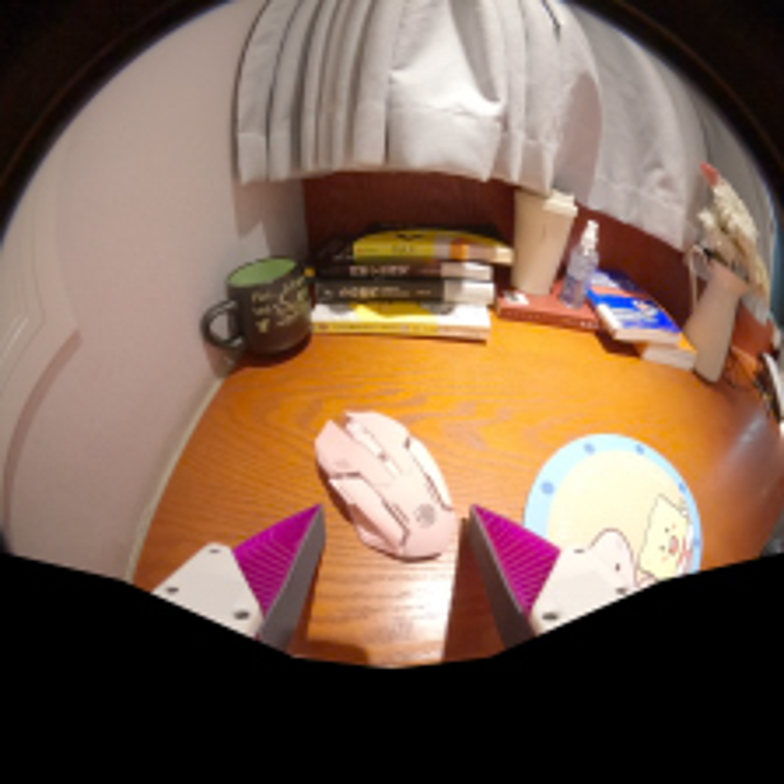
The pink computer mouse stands 4.0 cm high.
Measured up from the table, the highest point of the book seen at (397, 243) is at 9.6 cm.
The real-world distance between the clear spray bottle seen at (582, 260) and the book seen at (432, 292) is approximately 22.1 cm.
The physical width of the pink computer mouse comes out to 6.1 cm.
